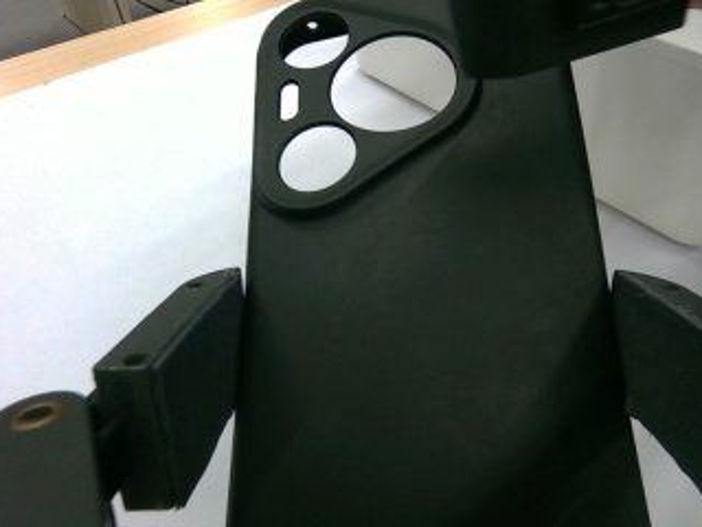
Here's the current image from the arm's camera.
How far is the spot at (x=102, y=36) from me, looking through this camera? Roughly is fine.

0.43 m.

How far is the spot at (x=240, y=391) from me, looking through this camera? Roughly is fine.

0.09 m.

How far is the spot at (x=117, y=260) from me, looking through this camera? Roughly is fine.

0.24 m.

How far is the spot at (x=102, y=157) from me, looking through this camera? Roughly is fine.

0.29 m.

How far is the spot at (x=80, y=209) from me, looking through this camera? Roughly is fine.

0.26 m.

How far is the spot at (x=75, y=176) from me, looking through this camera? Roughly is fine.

0.28 m.

